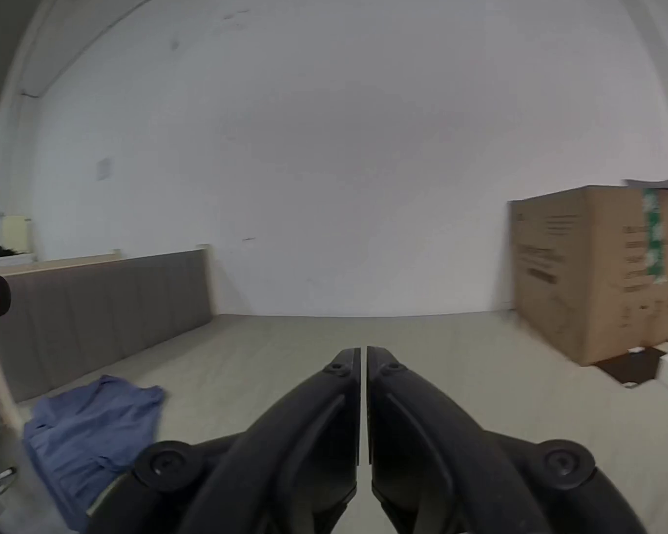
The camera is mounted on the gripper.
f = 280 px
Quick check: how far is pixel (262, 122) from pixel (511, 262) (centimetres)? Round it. 140 cm
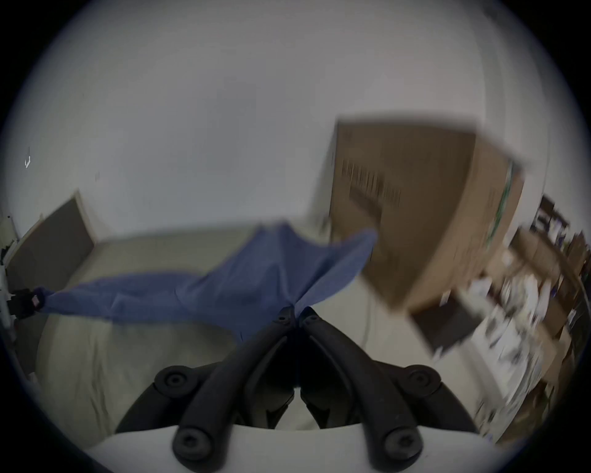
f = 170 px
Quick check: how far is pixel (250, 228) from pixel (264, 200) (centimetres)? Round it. 14 cm
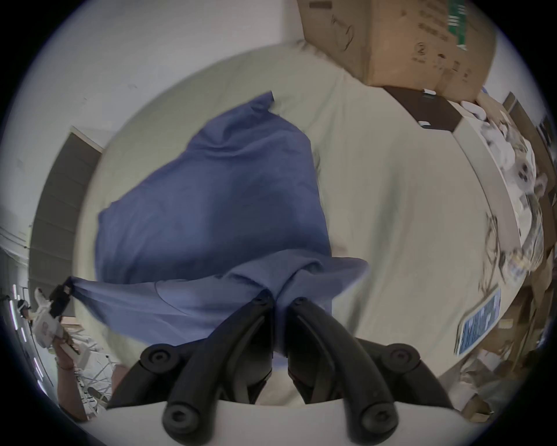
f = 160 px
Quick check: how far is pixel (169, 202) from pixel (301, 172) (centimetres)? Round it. 25 cm
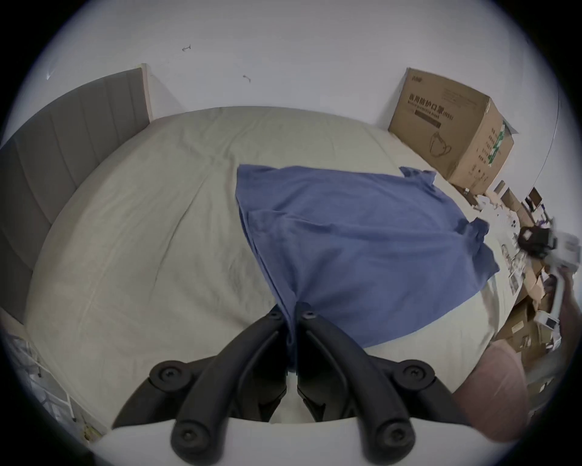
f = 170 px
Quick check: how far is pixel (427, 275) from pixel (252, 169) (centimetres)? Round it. 36 cm
